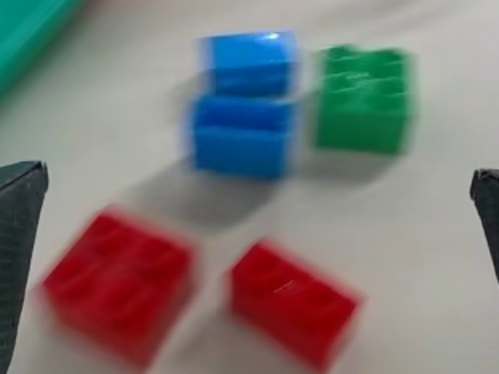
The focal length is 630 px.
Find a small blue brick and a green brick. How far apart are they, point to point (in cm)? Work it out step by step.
Small blue brick: at (250, 64), depth ≈ 23.5 cm
Green brick: at (367, 106), depth ≈ 21.4 cm
Difference in the image plane ≈ 4.2 cm
Depth difference = 23.5 − 21.4 = 2.1 cm
Total distance = √(difference in the image plane² + depth difference²) = √(4.2² + 2.1²) = 4.7 cm
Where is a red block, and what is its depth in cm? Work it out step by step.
Location: (282, 296)
Opposite edges: (235, 265), (344, 337)
Size in the image = √((344 − 235)² + (337 − 265)²) = 131 px
Actual size ≈ 3.4 cm
Depth = focal length × actual size ÷ size in the image = 630 × 3.4 ÷ 131 = 16.4 cm
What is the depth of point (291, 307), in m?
0.165
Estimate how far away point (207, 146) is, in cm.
21.5
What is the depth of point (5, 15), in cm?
23.0
